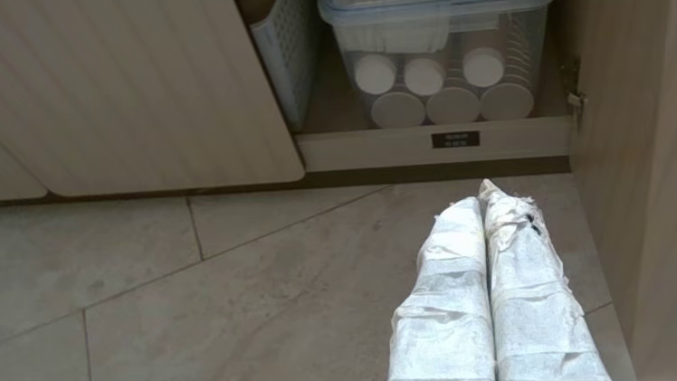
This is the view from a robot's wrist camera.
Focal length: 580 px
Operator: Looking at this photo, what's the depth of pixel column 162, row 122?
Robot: Roughly 845 mm.
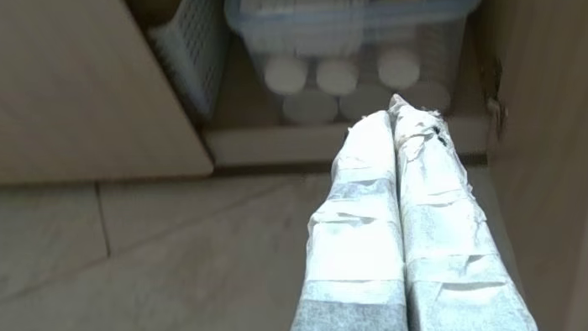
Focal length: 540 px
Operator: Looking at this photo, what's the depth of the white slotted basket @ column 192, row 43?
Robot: Roughly 740 mm.
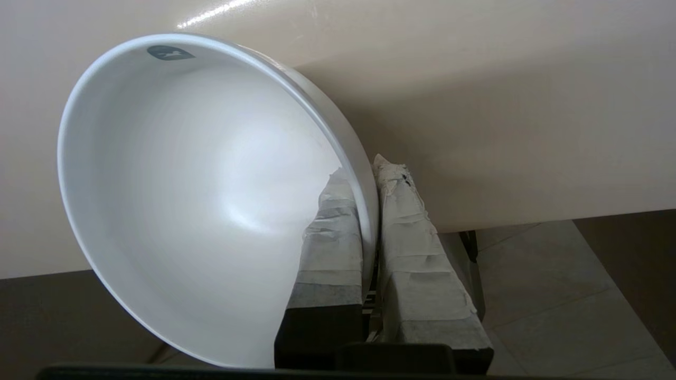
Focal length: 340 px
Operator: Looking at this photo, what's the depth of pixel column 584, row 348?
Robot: Roughly 1268 mm.
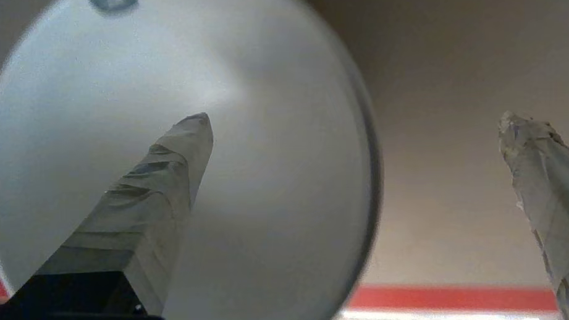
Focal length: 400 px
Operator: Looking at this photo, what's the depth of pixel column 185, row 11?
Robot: Roughly 128 mm.
